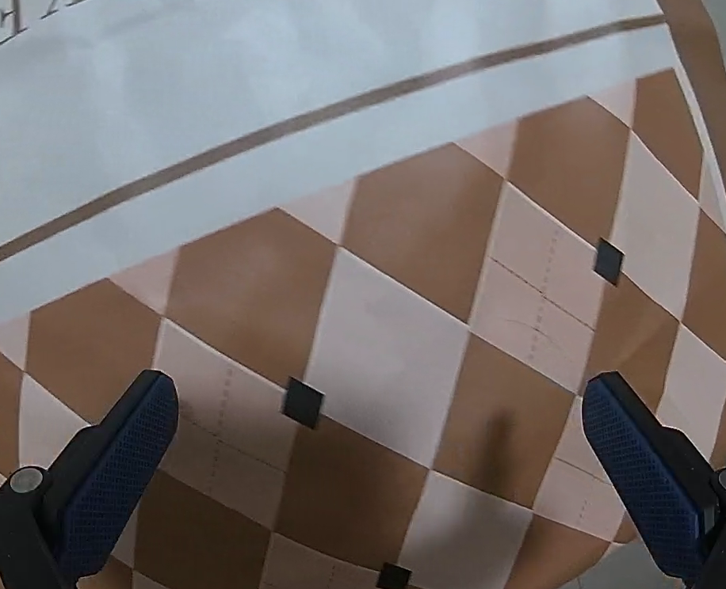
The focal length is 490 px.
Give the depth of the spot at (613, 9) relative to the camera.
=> about 150 millimeters
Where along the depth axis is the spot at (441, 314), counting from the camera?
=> about 153 millimeters
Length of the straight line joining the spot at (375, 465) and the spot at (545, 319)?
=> about 75 millimeters
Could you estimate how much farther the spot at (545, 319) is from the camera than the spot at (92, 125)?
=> about 27 millimeters
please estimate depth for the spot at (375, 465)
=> about 156 millimeters
